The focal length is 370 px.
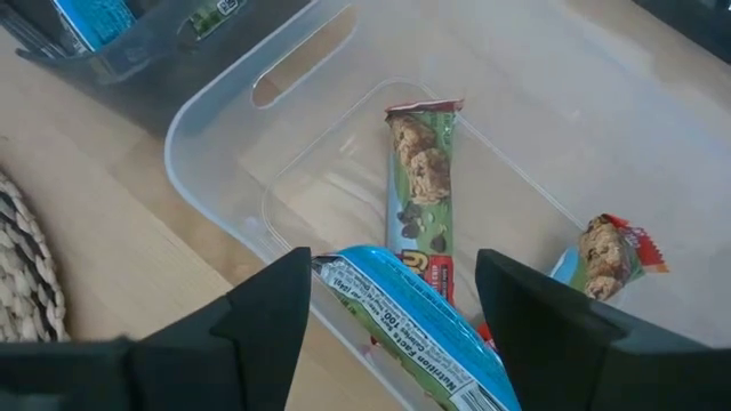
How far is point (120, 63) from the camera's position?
0.443ft

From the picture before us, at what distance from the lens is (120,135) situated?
0.198 m

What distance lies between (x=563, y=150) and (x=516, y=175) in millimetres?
32

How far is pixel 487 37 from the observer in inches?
8.77

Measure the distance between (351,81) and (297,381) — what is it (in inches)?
6.32

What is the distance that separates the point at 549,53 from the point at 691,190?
10.9cm

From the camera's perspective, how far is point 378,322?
0.142 metres

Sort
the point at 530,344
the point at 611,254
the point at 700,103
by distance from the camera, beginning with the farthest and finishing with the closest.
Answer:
the point at 700,103 > the point at 611,254 > the point at 530,344

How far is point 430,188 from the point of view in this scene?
0.578 ft

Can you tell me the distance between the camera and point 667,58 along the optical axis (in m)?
0.222

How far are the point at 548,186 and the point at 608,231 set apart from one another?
0.039m

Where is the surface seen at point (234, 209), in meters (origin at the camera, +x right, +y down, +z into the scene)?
(-0.067, 0.002, 0.191)

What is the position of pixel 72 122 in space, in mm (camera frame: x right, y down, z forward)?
(-158, -45, 199)

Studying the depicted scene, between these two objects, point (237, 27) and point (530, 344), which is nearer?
point (530, 344)

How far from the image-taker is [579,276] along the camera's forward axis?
0.552ft

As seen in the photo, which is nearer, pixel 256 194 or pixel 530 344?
pixel 530 344

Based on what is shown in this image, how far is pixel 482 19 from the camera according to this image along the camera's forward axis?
0.740ft
